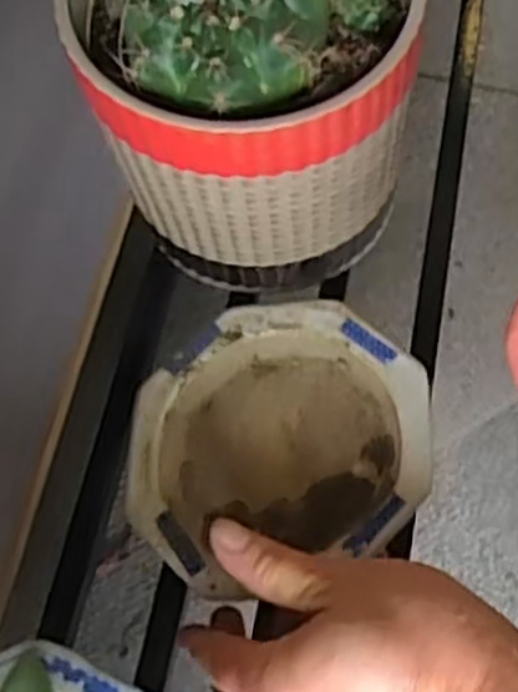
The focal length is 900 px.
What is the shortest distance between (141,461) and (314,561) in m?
0.096

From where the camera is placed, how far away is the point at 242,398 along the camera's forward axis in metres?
0.411

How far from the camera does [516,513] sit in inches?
19.62

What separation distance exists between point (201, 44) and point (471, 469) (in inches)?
11.81

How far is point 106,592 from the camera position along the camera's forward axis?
1.662 ft

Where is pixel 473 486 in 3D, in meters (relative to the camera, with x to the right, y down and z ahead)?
(0.121, 0.078, 0.506)

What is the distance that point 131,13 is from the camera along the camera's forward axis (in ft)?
1.043

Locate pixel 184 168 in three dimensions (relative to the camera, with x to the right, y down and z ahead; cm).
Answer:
(-2.7, -6.6, 33.7)

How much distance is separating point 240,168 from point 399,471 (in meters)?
0.139

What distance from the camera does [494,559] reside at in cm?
48.6

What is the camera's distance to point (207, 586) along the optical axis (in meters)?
0.365

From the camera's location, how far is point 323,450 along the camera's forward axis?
0.388 meters

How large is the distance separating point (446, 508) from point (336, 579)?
0.193 meters

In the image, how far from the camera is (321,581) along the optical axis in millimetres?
324

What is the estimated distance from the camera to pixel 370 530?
36.0 centimetres

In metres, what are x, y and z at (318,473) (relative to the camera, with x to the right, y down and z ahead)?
(0.026, 0.053, 0.384)

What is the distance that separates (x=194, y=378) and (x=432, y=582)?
148 mm

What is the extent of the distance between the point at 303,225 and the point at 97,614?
0.250 metres
